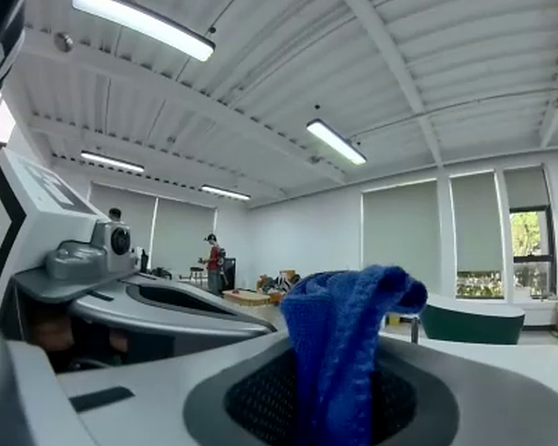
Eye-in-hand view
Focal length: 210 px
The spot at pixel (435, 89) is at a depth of 169 cm.
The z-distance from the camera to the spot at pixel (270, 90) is 222 cm.
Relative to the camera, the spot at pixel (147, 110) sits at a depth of 261 cm.
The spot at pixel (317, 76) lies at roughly 193 cm from the camera.
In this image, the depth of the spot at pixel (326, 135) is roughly 238 cm.
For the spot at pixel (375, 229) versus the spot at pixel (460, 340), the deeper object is the spot at pixel (375, 229).
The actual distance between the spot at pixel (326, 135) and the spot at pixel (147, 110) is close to 246 cm.
